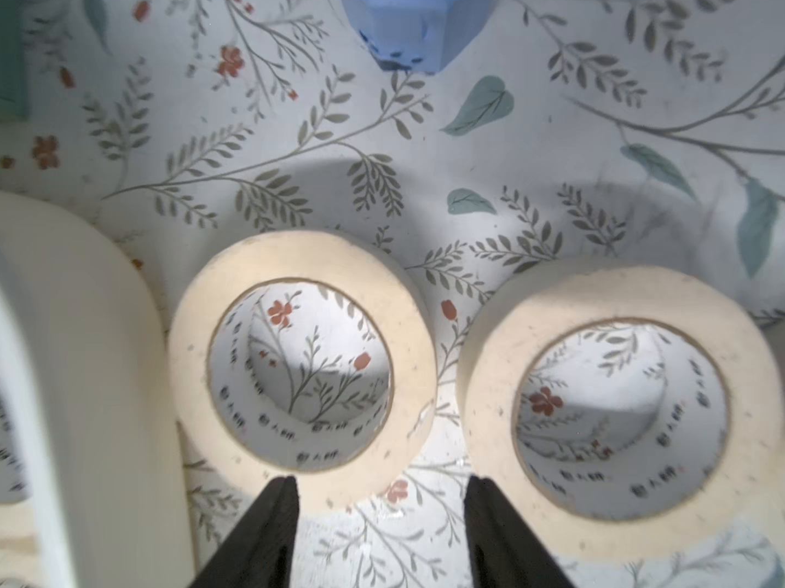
Relative to the end effector, the art tape roll at column 344, row 456 falls on the left.
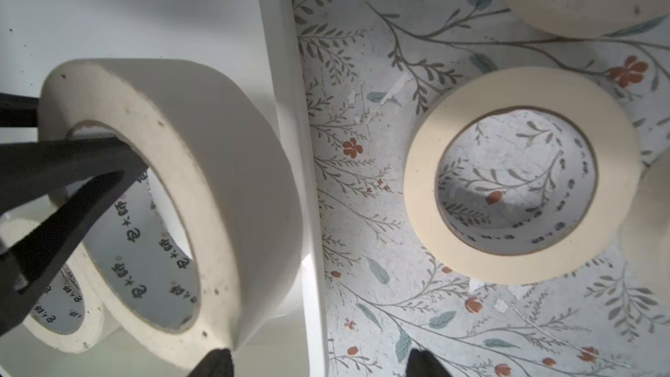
Relative to the end effector, the cream art tape roll at column 160, row 100 falls on the left.
